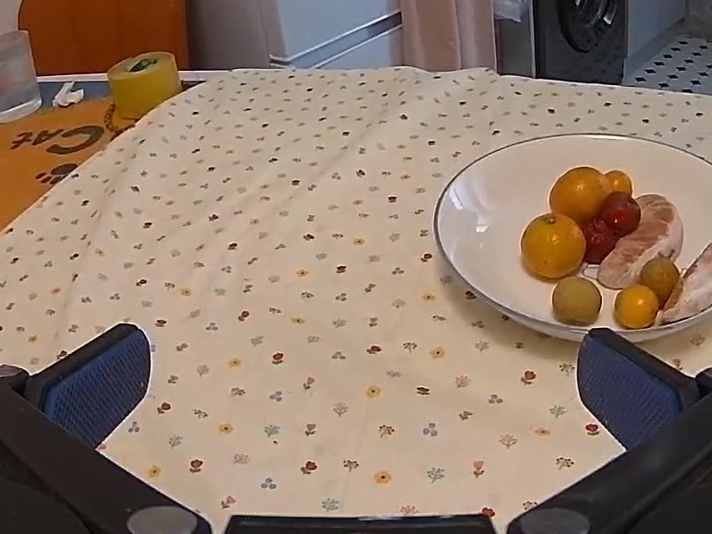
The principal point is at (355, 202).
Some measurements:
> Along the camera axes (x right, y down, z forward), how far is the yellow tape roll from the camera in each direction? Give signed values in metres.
-0.237, -0.102, 0.701
